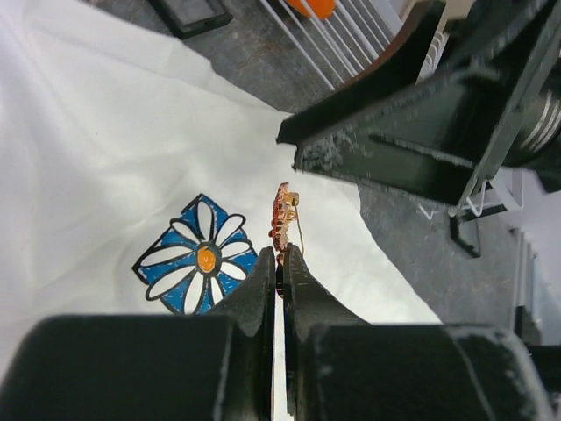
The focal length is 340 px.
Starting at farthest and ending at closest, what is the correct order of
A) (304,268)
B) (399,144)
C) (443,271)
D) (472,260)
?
(472,260) → (443,271) → (399,144) → (304,268)

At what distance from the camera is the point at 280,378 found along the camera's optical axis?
0.313 feet

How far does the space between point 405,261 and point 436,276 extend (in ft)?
0.23

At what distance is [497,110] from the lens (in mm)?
153

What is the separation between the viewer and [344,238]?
12.84 inches

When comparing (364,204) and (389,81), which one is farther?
(364,204)

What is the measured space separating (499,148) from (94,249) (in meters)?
0.21

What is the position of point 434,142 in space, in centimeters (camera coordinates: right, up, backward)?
(7.2, 3.3, -16.5)

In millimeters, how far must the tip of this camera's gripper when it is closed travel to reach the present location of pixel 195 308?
94

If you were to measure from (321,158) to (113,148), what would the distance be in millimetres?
129

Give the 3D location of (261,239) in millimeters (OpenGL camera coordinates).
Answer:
(-18, -21, -263)

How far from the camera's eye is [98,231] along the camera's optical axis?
0.19 meters

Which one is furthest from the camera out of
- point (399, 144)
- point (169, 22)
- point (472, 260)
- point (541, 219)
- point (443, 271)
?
point (541, 219)

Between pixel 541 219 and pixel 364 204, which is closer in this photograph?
pixel 364 204

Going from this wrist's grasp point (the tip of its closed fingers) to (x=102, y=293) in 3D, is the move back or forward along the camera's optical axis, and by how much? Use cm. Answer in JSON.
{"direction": "forward", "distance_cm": 3.2}

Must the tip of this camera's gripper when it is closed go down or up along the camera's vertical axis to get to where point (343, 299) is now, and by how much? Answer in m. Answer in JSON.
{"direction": "down", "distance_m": 0.058}

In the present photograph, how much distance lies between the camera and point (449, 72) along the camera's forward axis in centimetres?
14.8

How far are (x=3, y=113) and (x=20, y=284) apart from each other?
8.7cm

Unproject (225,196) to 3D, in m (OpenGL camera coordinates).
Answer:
(-0.044, 0.011, -0.251)

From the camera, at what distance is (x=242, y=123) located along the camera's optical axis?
0.27 m

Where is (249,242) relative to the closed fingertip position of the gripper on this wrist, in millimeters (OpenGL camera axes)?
(-25, -4, -105)

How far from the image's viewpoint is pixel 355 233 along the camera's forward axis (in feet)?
1.10

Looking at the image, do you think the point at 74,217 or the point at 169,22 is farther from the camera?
the point at 169,22

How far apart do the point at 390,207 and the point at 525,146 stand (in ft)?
0.73

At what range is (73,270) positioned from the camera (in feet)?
0.58

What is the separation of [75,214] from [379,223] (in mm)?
295

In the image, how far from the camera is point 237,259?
24.3 cm
